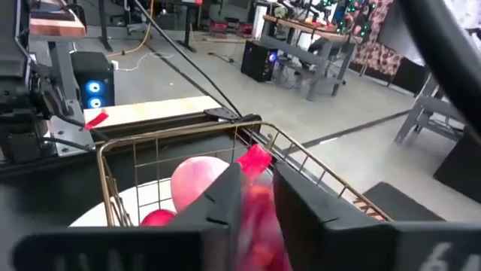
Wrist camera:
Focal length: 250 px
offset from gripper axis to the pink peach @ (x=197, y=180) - left: 5.1 cm / down: 7.1 cm
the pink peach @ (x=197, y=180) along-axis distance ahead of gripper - 11.3 cm
